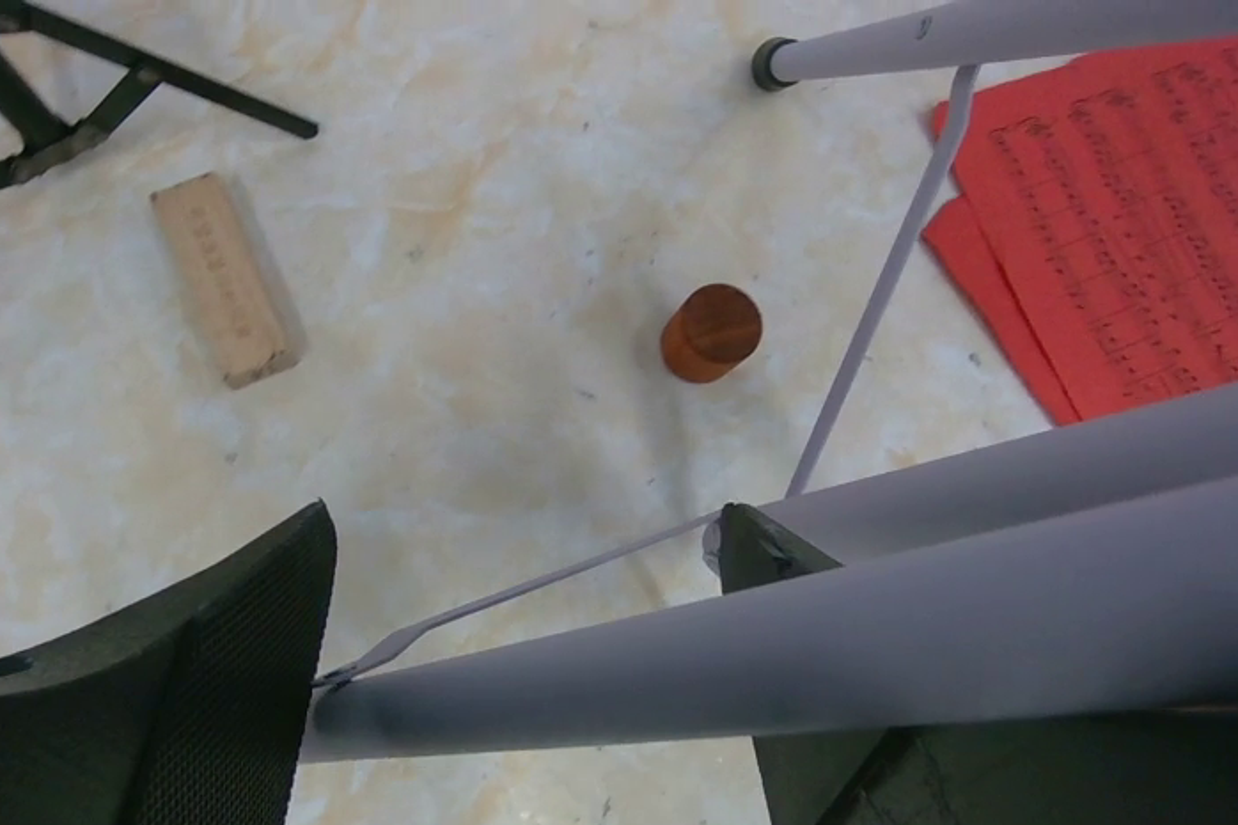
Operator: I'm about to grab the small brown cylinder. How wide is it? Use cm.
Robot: Around 4 centimetres
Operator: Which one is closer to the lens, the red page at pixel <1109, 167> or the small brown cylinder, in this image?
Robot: The small brown cylinder
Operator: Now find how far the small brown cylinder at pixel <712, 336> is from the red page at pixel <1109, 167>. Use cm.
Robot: Around 21 centimetres
